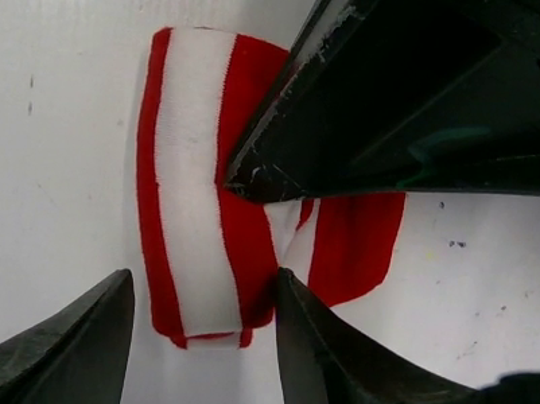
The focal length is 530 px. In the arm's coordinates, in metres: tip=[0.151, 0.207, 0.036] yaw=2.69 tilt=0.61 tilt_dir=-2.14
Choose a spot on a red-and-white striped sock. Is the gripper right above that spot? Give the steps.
Red-and-white striped sock: at (214, 247)
Going straight down, the gripper lands at: (202, 283)
Error right in the picture ≈ 0.004 m
Error up in the picture ≈ 0.011 m
Picture right, in the arm's axes = (cos(yaw), sin(yaw)) = (cos(2.69), sin(2.69)) = (-0.900, 0.436)
Picture up, in the arm's axes = (-sin(yaw), cos(yaw)) = (-0.436, -0.900)
Move = error right * picture right + error up * picture up = 0.004 * (-0.900, 0.436) + 0.011 * (-0.436, -0.900) = (-0.008, -0.008) m
New position = tip + move = (0.151, 0.207) + (-0.008, -0.008) = (0.143, 0.199) m
Distance to move = sqrt((-0.008)^2 + (-0.008)^2) = 0.011 m
Lined up (within 0.02 m)? 0.011 < 0.02, so yes
